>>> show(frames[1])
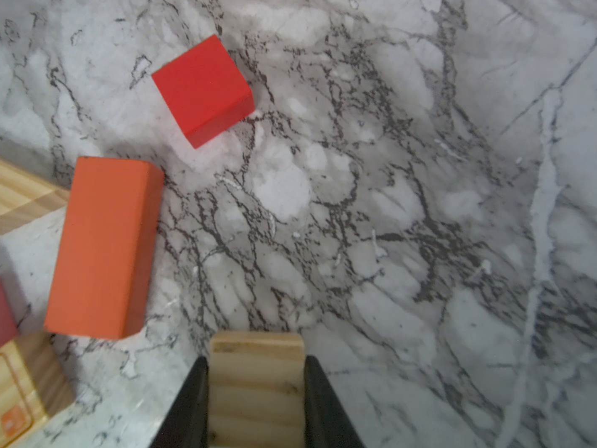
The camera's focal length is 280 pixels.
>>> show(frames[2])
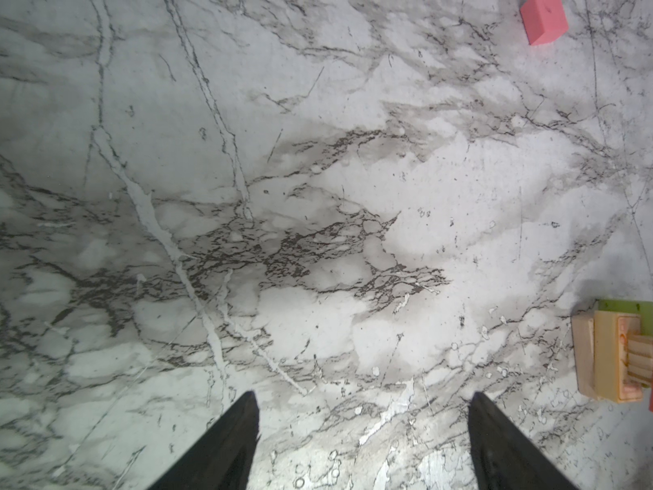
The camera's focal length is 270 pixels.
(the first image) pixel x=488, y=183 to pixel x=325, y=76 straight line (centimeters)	7.5
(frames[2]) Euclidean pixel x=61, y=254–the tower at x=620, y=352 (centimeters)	34.5
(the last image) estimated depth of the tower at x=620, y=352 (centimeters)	16.9
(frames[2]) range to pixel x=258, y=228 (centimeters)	16.5
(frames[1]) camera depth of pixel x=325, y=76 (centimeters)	12.2
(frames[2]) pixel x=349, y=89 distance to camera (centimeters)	18.1
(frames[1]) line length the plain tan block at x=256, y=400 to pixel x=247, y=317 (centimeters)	2.7
